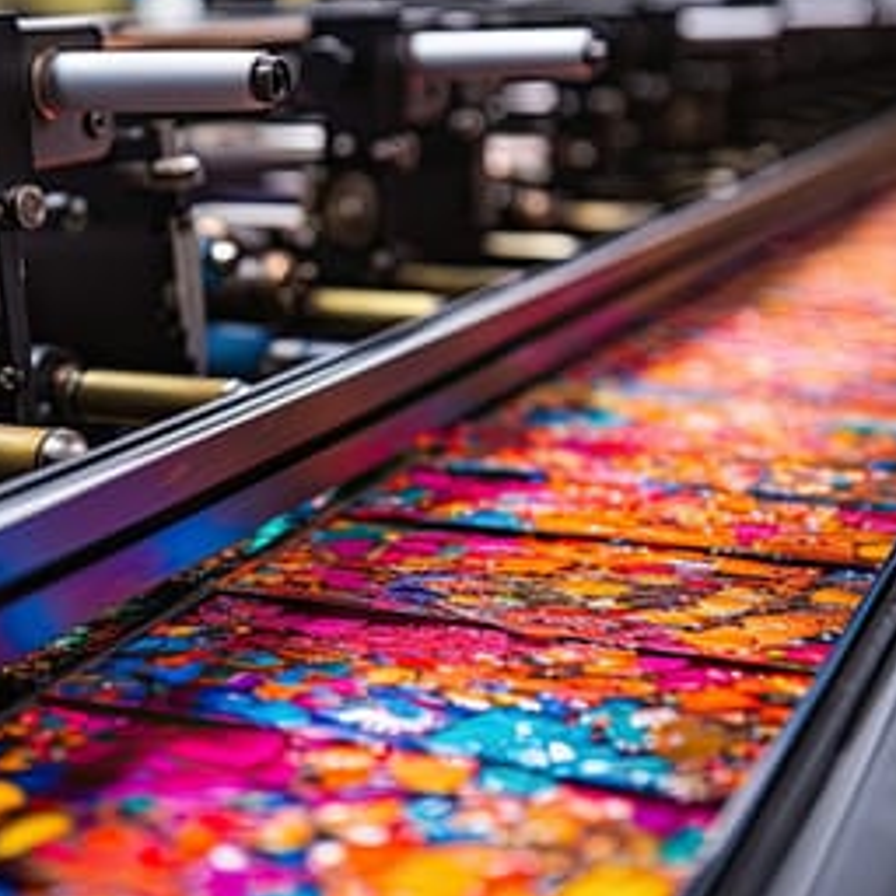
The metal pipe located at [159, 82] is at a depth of 0.903 meters.
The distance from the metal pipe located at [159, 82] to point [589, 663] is 0.314 meters.
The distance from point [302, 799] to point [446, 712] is 0.079 meters.
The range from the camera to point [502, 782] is 0.729 meters.
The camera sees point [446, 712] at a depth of 0.775 meters.
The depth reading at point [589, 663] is 0.809 meters.
